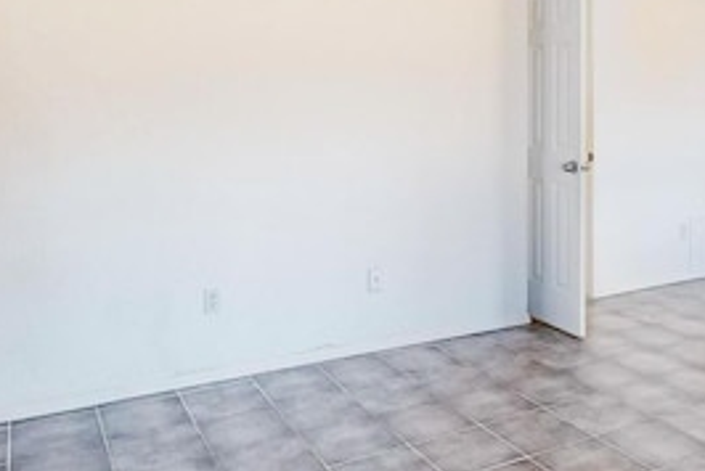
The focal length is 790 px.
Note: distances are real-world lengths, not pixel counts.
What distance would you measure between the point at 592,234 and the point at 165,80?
2855 mm

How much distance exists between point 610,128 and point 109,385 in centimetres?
325

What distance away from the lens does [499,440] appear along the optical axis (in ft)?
10.4

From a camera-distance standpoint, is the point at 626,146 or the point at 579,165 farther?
the point at 626,146

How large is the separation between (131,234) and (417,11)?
69.3 inches

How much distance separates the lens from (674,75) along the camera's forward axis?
522 cm

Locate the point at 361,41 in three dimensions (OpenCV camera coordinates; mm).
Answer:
(53, -1010, 4071)

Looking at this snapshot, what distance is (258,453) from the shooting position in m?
3.28

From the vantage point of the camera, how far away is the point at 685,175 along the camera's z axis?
5372 mm

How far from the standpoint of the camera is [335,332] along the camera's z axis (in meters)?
4.26

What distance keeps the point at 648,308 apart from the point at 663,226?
783 millimetres

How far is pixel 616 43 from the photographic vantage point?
5004 mm

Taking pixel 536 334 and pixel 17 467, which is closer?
pixel 17 467

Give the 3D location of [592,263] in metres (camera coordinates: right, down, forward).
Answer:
(1.61, 0.20, 5.16)

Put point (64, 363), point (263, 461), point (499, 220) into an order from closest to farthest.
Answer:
point (263, 461) → point (64, 363) → point (499, 220)

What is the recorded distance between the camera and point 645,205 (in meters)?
5.27

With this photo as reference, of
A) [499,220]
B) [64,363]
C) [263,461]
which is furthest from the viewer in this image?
[499,220]

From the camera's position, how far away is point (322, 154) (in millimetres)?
4106

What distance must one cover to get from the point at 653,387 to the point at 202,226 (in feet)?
7.29

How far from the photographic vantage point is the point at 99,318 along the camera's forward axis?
3.87m

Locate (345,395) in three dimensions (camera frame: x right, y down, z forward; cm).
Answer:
(1, 70, 378)

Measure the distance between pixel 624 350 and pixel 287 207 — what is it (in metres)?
1.90

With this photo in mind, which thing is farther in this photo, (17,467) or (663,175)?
(663,175)
